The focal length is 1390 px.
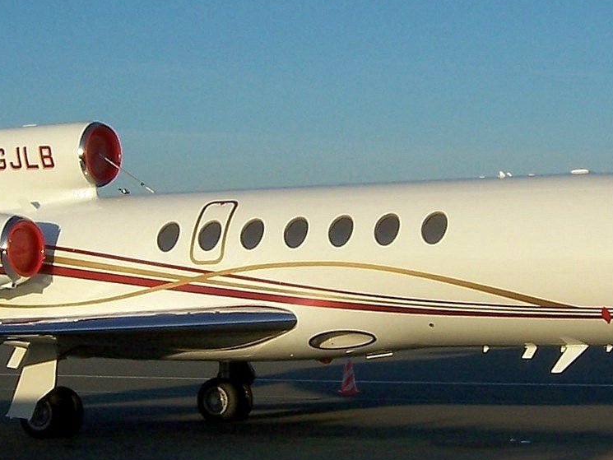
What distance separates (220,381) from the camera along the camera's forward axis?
18.4 meters

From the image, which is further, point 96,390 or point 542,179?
point 96,390

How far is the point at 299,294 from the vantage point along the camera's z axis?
16.5 m

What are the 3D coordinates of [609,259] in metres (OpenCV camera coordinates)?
(3.23, 0.32, 14.97)

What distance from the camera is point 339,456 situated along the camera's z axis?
14.6 metres

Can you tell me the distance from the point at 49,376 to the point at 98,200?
3000 millimetres

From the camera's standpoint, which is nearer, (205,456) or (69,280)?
(205,456)

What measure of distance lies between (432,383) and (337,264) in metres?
8.39

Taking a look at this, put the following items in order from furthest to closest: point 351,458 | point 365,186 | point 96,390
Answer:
point 96,390
point 365,186
point 351,458

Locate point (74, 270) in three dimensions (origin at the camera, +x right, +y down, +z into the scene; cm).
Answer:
(-305, 53, 1826)

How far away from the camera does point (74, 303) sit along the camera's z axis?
18.2 m

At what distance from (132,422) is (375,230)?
15.4ft

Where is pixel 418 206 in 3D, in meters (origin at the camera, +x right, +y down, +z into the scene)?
(1.30, -0.28, 16.29)

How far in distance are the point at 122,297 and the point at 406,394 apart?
240 inches

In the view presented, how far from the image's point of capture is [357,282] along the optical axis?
16.2 metres

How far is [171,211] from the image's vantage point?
18.1m

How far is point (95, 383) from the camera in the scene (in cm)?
2512

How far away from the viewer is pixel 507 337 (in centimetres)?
1582

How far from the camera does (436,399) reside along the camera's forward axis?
21.1 m

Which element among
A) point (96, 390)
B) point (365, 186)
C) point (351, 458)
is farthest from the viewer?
point (96, 390)

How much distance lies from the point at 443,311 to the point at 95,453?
4177mm

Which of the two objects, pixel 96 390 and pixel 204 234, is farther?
pixel 96 390

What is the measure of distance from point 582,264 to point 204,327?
4253 millimetres
